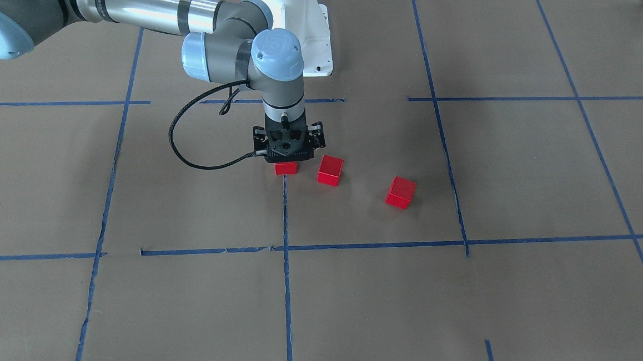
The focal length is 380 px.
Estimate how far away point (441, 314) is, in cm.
79.1
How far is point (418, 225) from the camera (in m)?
0.873
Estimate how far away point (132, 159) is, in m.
0.910
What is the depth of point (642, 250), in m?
0.870
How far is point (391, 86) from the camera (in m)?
1.031
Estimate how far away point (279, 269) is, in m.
0.816
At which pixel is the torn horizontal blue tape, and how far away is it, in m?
(183, 252), 0.821 m
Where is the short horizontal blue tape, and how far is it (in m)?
(63, 255), 0.809 m
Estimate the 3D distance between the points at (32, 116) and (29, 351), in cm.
56.7
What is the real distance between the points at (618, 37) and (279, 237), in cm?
117.9
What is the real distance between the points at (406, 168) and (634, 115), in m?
0.658
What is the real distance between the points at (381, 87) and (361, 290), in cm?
54.3
